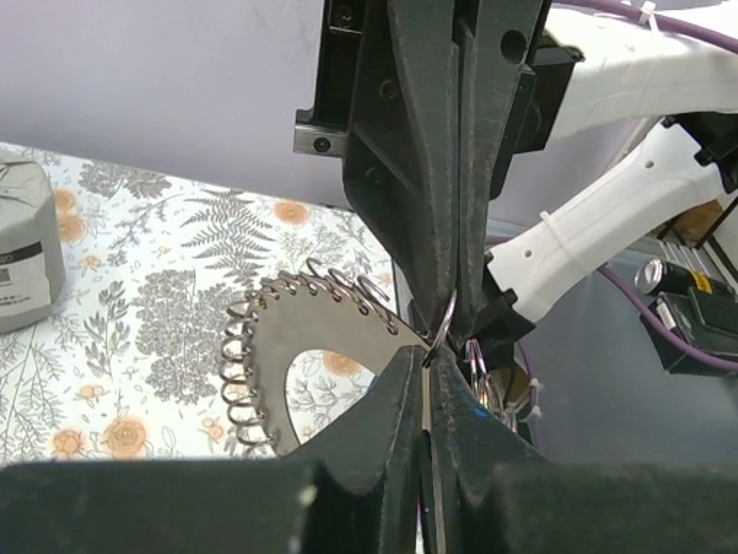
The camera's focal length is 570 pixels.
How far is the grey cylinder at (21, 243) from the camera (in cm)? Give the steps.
Real size ≈ 13.7 cm
Edge pixels: (21, 157), (21, 327)
Apparent size = 327 - 157 = 170 px
Depth = focal length * real size / apparent size = 570 * 13.7 / 170 = 45.9 cm
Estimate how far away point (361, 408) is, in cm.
10.0
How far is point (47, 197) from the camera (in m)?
0.435
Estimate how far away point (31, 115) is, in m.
0.616
